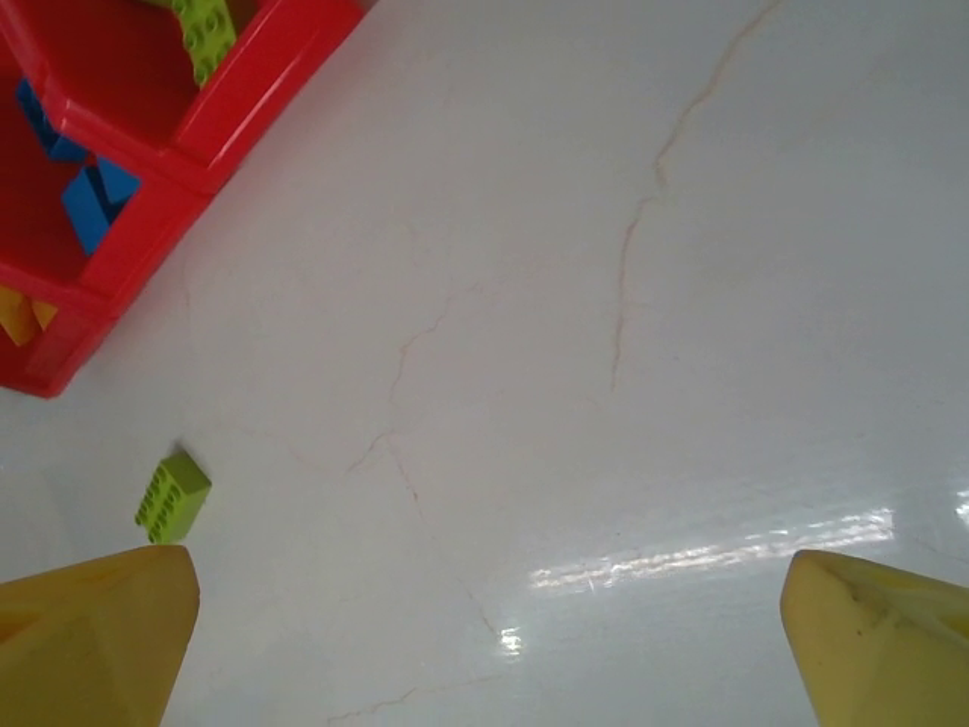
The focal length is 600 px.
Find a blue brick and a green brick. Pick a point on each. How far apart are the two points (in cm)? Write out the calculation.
Blue brick: pixel (88, 208), depth ≈ 33.0 cm
Green brick: pixel (176, 492), depth ≈ 37.4 cm
Gap across the image ≈ 17.1 cm
Depth gap = 37.4 - 33.0 = 4.4 cm
Total distance = √(gap across the image² + depth gap²) = √(17.1² + 4.4²) = 17.7 cm
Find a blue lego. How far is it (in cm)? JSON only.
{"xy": [58, 152], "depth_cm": 34.9}
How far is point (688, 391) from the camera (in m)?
0.222
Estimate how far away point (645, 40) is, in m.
0.203
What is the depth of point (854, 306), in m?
0.190
